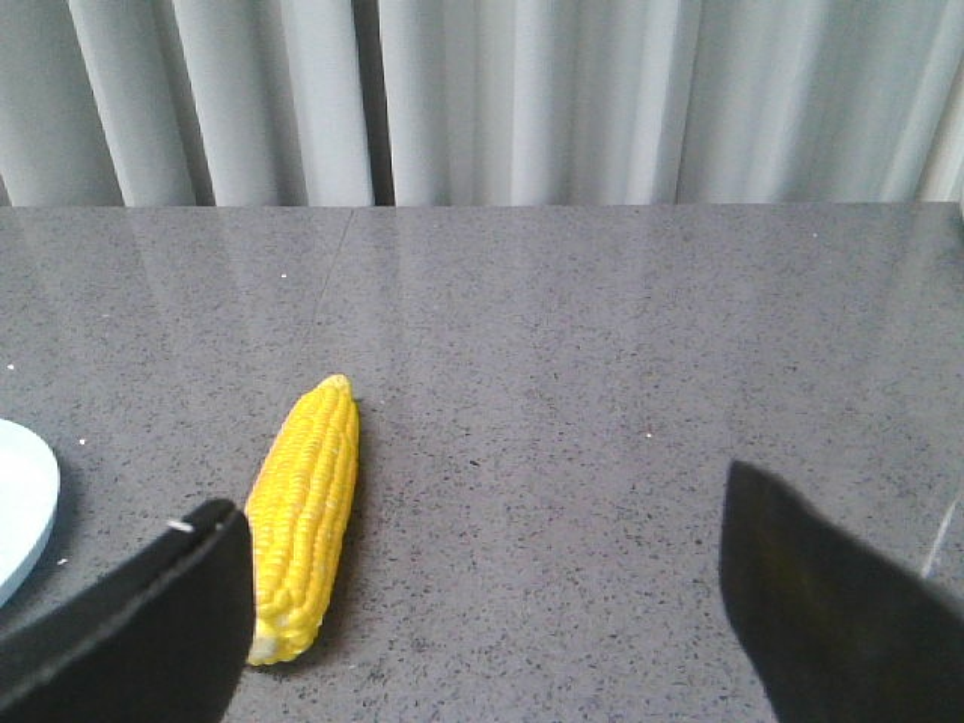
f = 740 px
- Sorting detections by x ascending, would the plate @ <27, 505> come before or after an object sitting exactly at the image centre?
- Before
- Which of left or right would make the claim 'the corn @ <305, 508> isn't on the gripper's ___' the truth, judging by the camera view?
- Right
